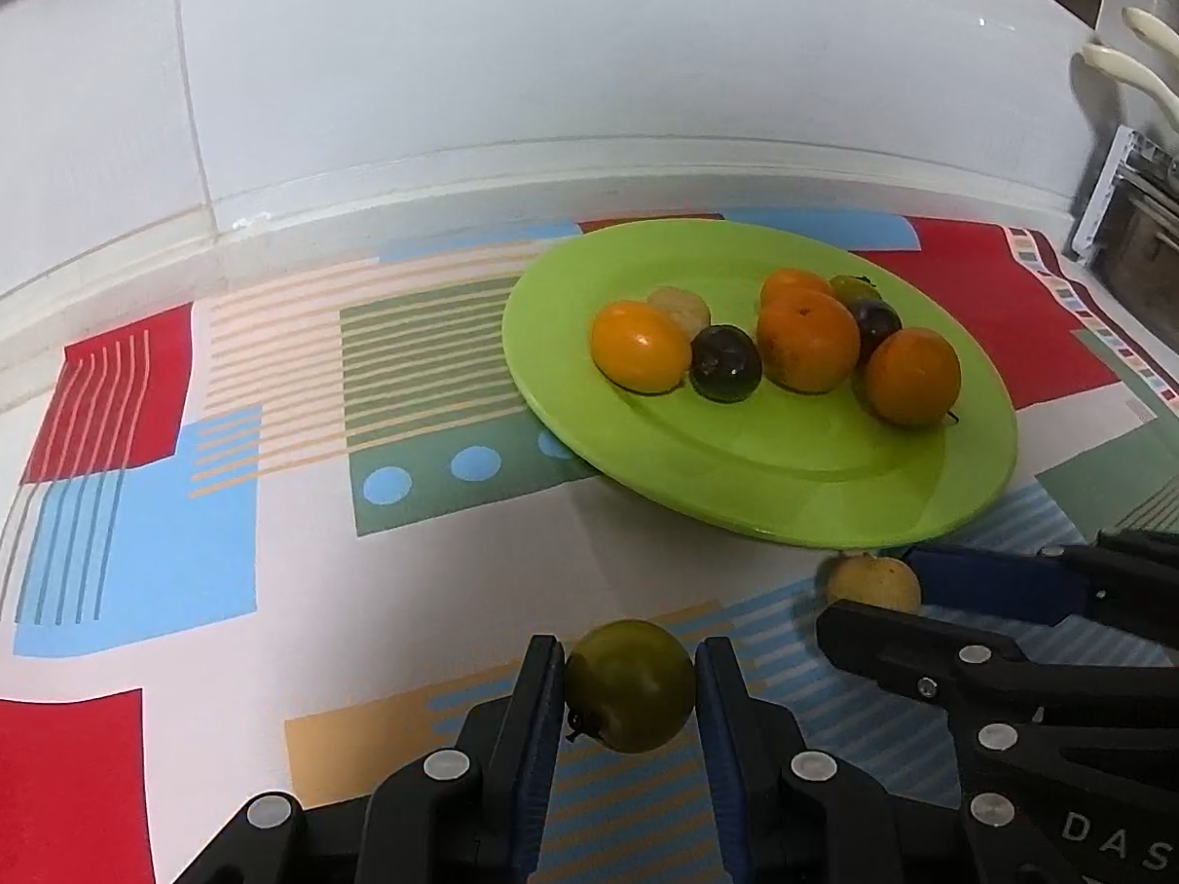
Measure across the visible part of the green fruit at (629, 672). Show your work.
True size ≈ 2.8 cm
Edge pixels: (629, 619), (629, 754)
Apparent size = 754 - 619 = 135 px
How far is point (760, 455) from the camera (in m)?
0.206
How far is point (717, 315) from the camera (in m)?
0.263
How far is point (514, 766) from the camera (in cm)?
7.9
